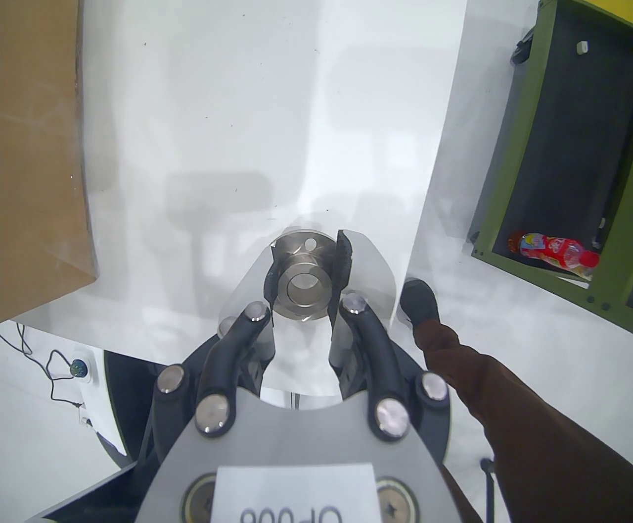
Which sits in front relative to the camera, the table located at <247, 124> or the red drink located at <553, 249>? -> The table.
If I'm looking through this camera, how far away is the green cabinet located at <508, 147>? -> 0.560m.
What distance separates the point at <425, 267> from the camera? -> 0.763m.
is the point at <427, 102> closer than 0.2m to the camera -> Yes.
how far away is the point at <405, 231> from the camera in this shot -> 0.148m.
From where this photo was taken, how far away is the point at <296, 128>? -> 0.139m.
